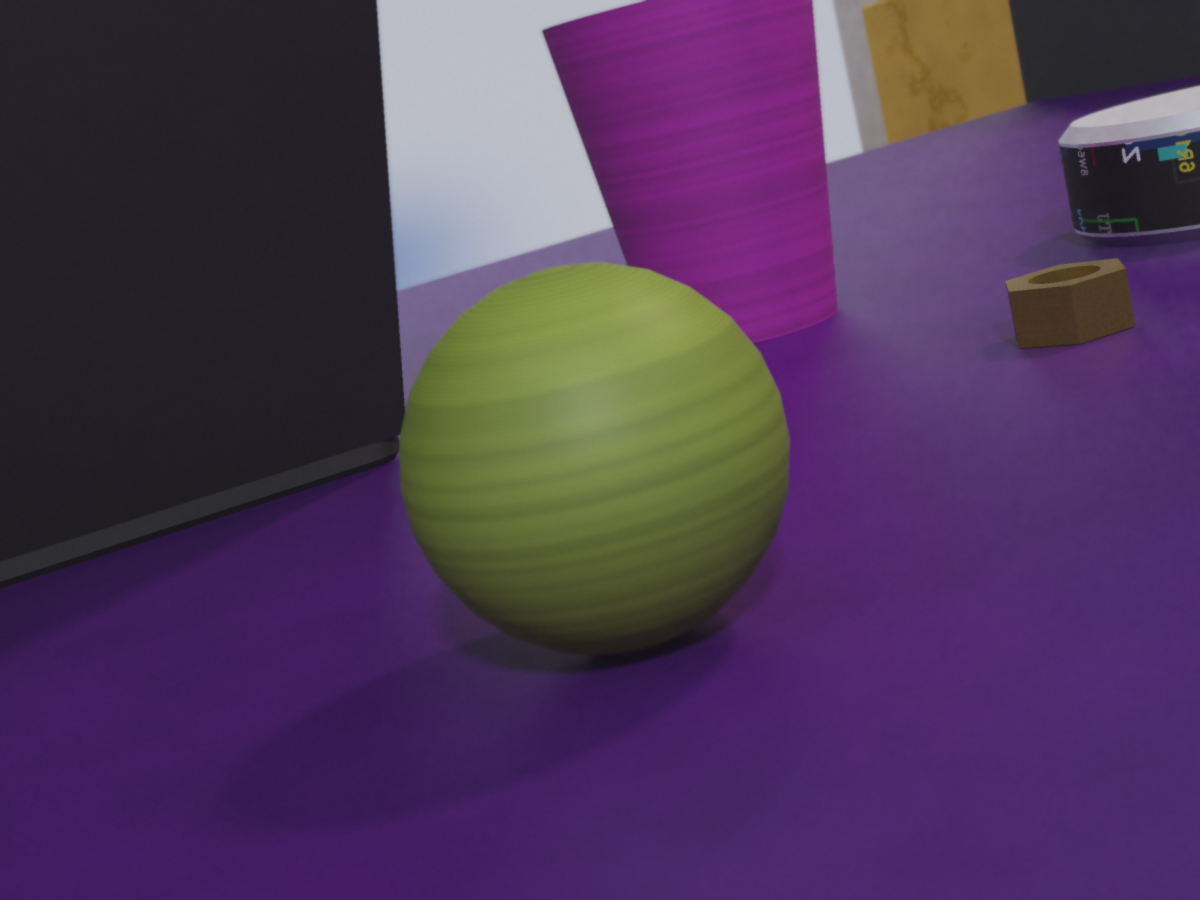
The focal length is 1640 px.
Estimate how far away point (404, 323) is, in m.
0.703
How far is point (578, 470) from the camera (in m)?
0.211
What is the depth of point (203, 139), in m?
0.337
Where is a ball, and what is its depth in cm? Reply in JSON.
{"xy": [594, 458], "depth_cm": 21.1}
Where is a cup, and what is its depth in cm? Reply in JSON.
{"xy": [710, 149], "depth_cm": 44.3}
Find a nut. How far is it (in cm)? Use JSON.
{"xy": [1070, 304], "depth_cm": 36.2}
